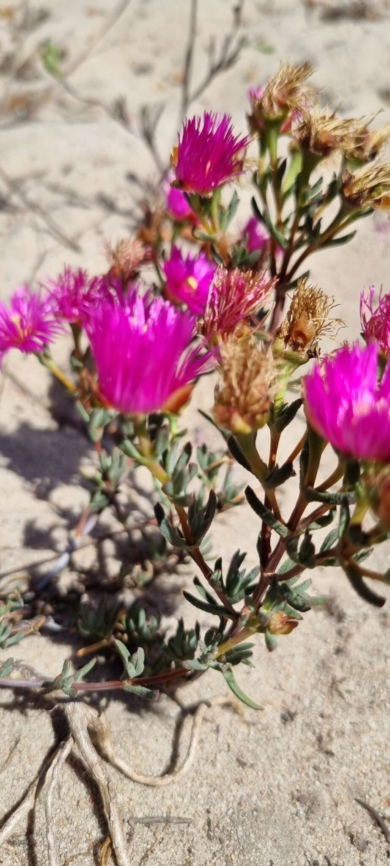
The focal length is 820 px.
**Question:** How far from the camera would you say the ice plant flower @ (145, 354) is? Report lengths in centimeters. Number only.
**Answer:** 24.4

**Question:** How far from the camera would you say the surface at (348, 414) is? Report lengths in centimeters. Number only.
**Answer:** 23.5

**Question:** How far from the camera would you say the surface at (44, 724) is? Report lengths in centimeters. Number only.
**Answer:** 34.5

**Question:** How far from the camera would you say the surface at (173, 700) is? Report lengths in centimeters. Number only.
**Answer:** 35.8

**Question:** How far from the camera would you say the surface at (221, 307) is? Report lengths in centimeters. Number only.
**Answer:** 28.6

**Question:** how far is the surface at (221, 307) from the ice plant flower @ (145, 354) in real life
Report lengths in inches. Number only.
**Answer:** 2.1

